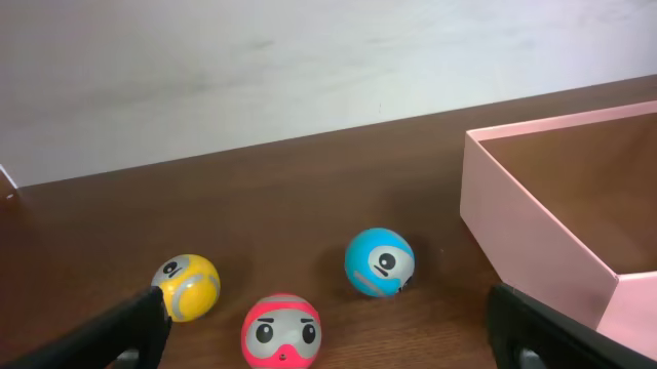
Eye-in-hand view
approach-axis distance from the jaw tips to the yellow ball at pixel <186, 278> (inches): 5.6
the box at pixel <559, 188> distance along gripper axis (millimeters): 248
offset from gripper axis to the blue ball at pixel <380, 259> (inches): right by 1.6, down by 3.8
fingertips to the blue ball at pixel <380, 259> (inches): 6.9
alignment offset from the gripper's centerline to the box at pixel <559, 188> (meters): right by 0.248, down by 0.087
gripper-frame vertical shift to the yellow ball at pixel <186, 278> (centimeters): down by 11.9
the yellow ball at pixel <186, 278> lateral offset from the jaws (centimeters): left by 11.9
